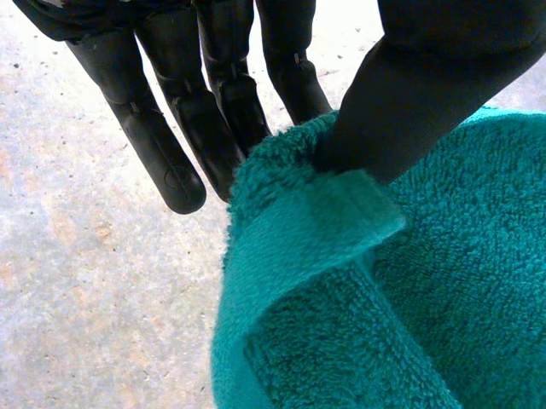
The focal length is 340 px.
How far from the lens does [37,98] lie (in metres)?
0.581

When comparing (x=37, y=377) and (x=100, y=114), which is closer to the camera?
(x=37, y=377)

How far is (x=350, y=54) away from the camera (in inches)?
31.93

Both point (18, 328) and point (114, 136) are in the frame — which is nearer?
point (18, 328)

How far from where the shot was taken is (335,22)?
2.697ft

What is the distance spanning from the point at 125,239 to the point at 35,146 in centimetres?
21.9

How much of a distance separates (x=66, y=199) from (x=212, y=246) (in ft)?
0.842

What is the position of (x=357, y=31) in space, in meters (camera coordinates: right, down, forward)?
(0.209, -0.441, 0.835)

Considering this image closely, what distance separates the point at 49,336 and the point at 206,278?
9.95 inches

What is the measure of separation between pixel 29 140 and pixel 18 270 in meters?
0.218

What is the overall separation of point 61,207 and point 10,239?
0.085m

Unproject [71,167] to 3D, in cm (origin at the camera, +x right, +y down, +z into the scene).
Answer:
(-34.9, -6.9, 57.2)

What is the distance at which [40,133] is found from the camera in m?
0.570

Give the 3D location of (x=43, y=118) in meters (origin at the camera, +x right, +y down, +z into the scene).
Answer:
(-0.400, -0.156, 0.577)

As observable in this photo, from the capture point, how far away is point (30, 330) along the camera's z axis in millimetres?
505

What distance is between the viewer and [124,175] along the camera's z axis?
59.5cm

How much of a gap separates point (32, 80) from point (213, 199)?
0.379 meters

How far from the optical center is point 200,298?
1.925 feet

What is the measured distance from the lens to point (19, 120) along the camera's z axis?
1.854ft

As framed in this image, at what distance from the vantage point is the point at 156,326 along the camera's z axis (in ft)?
1.826
